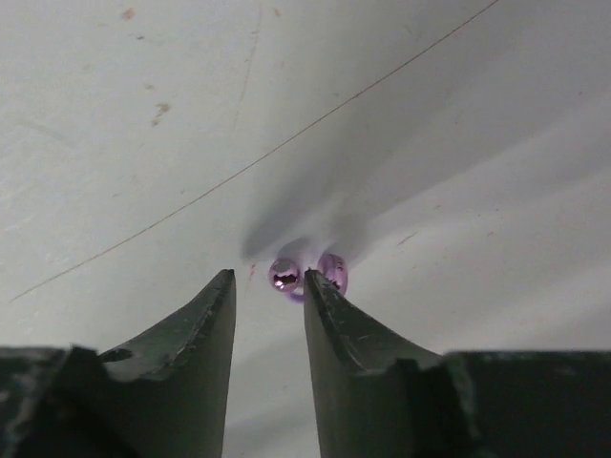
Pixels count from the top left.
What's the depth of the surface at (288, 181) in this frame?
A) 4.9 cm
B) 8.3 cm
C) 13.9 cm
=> C
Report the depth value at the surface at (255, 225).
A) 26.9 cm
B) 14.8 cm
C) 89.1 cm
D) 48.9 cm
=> B
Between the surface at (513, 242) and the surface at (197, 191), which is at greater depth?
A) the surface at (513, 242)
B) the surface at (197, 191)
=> A
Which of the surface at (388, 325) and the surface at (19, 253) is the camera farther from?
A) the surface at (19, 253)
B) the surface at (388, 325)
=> B
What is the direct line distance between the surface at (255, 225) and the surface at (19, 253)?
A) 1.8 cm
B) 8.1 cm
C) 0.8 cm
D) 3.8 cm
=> B
